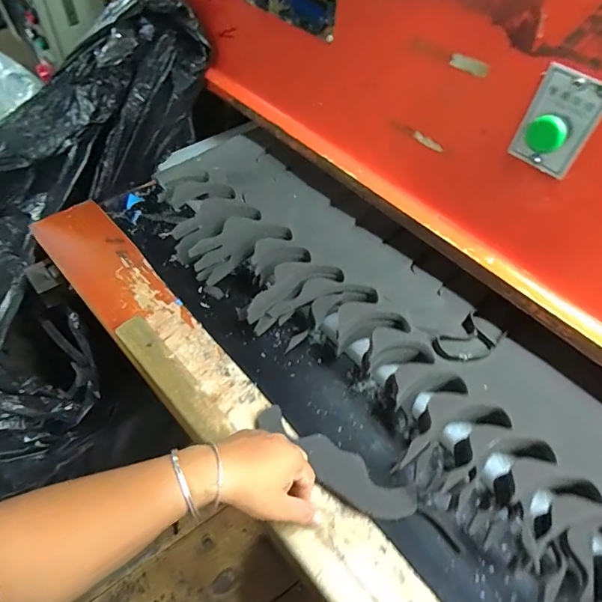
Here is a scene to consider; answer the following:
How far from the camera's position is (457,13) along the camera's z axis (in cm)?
43.4

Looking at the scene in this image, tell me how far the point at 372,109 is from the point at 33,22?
94.0 centimetres

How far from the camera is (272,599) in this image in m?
1.176

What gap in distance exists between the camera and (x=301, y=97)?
25.36 inches

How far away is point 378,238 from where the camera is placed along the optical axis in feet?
2.145

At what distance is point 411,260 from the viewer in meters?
0.626

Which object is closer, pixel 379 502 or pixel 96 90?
pixel 379 502

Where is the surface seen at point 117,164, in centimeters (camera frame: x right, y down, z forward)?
(-32.4, -24.2, 76.9)

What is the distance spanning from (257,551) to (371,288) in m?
0.991

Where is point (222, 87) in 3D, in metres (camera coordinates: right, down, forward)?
(-0.137, -0.369, 0.753)

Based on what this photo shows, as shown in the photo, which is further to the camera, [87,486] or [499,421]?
[499,421]

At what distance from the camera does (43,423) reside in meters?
0.753

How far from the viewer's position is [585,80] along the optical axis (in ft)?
1.231

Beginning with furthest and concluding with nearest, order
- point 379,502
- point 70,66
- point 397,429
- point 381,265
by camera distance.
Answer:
point 70,66, point 381,265, point 397,429, point 379,502

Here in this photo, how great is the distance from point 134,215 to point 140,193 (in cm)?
5.6

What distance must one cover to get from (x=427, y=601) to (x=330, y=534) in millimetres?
115

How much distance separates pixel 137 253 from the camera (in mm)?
697

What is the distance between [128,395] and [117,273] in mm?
295

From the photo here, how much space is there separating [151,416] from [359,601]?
577mm

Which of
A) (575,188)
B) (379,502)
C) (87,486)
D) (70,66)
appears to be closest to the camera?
(87,486)

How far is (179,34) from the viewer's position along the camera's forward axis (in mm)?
707

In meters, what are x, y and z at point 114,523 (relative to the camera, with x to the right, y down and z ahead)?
(-0.151, 0.180, 0.352)

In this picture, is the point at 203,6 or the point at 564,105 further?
the point at 203,6
